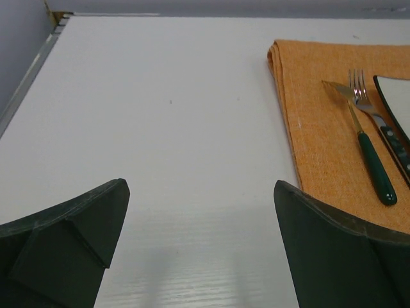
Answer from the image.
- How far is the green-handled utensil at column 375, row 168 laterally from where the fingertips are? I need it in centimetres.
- I'd say 17.6 cm right.
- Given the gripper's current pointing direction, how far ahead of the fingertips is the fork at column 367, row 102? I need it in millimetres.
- The fork at column 367, row 102 is 181 mm ahead.
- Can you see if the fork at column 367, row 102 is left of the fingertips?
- no
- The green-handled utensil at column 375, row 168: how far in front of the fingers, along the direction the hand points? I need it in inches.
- Roughly 2.8 in.
